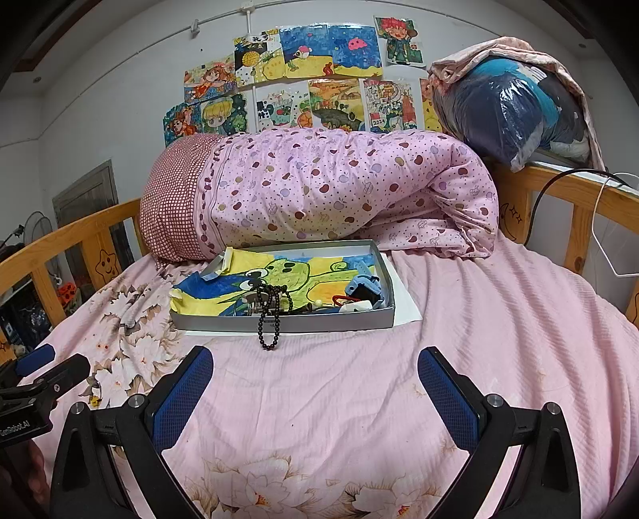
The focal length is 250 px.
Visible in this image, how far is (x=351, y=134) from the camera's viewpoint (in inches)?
22.02

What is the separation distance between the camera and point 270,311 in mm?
329

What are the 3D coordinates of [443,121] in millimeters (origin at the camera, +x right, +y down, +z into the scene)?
(473, -576, 673)

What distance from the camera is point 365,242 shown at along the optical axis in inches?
19.99

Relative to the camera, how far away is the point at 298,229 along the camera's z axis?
501mm

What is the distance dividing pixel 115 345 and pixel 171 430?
382 millimetres

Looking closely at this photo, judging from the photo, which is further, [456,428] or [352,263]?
[352,263]

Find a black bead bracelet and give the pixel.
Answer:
[270, 319]

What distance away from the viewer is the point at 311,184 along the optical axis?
0.46 metres

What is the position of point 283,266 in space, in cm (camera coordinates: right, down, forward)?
(-6.6, -2.4, 51.3)

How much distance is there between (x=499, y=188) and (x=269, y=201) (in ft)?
1.88

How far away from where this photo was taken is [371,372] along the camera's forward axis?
0.25m

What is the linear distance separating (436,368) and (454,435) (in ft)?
0.10

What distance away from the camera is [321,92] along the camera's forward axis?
94.0 cm

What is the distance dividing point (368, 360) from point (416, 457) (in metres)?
0.13

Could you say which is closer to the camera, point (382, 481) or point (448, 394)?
point (448, 394)

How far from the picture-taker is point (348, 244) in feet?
1.69

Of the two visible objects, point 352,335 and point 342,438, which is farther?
point 352,335

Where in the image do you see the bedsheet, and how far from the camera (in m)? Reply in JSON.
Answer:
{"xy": [459, 319], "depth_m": 0.280}
